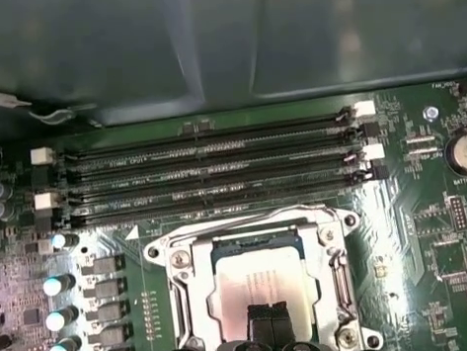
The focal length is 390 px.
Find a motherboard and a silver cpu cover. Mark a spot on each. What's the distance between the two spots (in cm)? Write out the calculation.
Motherboard: pixel (67, 256), depth ≈ 18.1 cm
Silver cpu cover: pixel (223, 271), depth ≈ 17.6 cm
Offset in the image plane ≈ 7.3 cm
Depth offset = 18.1 - 17.6 = 0.5 cm
Straight-line distance = √(offset in the image plane² + depth offset²) = √(7.3² + 0.5²) = 7.3 cm
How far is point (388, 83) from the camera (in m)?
0.197
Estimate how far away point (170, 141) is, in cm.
19.0
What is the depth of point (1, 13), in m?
0.100
